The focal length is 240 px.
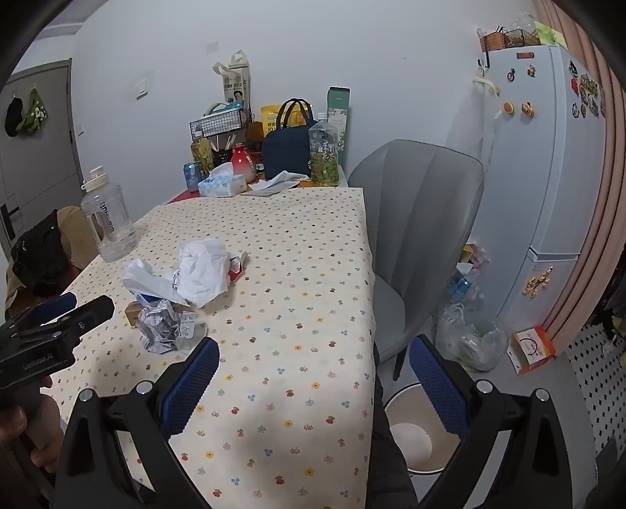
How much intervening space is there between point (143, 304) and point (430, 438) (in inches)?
31.71

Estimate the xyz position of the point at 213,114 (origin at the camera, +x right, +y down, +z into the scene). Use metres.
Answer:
(-0.430, -0.668, 0.820)

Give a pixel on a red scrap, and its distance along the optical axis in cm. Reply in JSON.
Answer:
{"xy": [236, 270], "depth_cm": 36.9}

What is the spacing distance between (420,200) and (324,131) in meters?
0.338

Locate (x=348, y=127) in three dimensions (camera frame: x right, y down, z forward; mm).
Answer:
(157, -636, 946)

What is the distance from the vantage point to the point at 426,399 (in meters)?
0.513

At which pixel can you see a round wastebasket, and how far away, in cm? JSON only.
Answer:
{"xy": [450, 443], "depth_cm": 43.0}

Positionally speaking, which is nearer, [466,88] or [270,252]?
[270,252]

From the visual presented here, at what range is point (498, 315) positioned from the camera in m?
0.881

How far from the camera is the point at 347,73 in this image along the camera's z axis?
2.605 ft

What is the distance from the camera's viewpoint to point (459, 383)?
65 mm

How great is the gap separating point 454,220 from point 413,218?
196 mm

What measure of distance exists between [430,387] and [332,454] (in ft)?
0.444

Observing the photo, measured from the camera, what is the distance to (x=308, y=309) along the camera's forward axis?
299mm

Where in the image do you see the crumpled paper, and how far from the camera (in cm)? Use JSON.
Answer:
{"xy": [160, 325], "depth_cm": 21.9}

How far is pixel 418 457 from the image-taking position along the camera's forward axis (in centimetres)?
49.5

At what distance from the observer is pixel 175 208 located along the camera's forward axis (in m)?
0.667

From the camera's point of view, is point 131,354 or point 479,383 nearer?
point 479,383

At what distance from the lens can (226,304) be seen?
1.027 ft

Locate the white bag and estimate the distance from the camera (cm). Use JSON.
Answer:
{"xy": [204, 270], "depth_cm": 28.9}

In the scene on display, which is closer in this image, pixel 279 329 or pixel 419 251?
pixel 279 329
